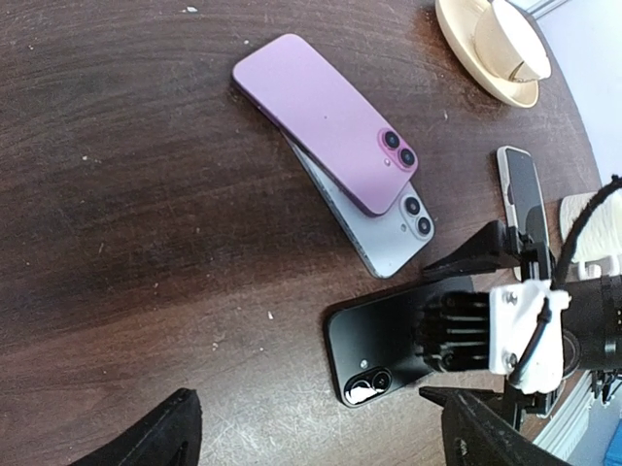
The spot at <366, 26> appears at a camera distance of 26.9 centimetres.
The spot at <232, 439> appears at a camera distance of 17.5 centimetres.
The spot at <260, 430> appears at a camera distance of 18.4 centimetres.
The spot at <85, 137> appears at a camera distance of 16.0 centimetres.
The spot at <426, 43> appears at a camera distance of 30.3 centimetres.
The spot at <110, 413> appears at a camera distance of 14.7 centimetres.
